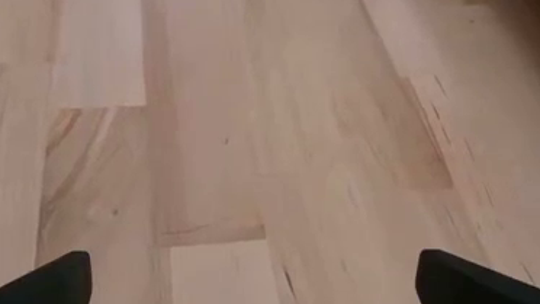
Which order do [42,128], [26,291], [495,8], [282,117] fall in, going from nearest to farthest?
[26,291] → [42,128] → [282,117] → [495,8]

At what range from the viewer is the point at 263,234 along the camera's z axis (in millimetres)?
193

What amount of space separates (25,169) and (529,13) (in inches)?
12.64

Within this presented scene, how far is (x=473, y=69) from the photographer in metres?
0.285

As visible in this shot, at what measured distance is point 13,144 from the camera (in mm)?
200

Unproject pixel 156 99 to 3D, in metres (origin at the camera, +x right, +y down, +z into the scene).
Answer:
(-0.057, -0.026, 0.231)

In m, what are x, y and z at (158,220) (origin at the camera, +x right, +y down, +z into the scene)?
(-0.046, 0.028, 0.188)

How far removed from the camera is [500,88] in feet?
0.913

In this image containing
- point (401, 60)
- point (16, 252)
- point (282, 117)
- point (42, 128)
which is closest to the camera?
point (16, 252)

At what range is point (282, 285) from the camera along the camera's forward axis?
18.0cm

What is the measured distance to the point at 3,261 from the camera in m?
0.166

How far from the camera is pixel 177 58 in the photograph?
0.253m

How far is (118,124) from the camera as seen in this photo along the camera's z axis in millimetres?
218

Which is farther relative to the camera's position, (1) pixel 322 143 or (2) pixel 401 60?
(2) pixel 401 60

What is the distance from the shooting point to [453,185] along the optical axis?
227 millimetres

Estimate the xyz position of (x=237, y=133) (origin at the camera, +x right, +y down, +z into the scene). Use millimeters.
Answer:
(-16, -9, 226)

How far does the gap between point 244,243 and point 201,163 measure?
0.144ft

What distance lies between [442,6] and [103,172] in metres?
0.242

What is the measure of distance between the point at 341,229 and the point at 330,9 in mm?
157

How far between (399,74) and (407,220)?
96 millimetres

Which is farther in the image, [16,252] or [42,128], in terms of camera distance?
[42,128]

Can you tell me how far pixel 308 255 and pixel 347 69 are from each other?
0.120m

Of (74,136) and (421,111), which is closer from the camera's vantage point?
(74,136)
